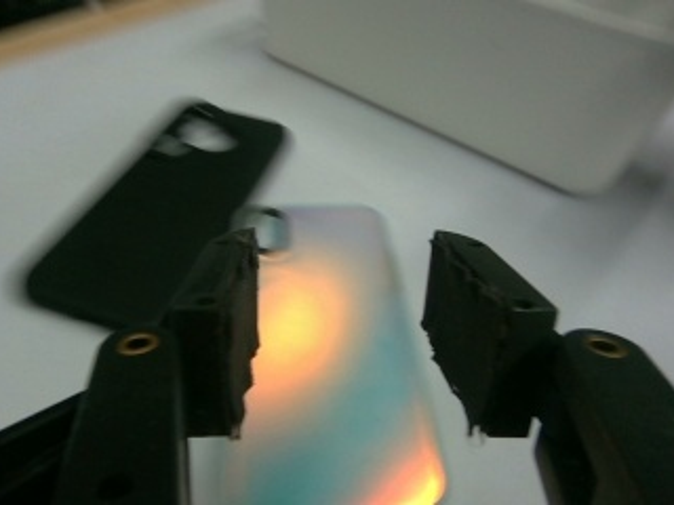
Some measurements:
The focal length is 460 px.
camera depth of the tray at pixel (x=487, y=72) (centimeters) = 26.0
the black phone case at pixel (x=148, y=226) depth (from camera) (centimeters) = 21.5
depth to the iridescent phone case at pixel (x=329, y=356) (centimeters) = 19.1
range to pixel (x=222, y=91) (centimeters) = 32.1
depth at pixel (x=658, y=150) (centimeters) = 32.5
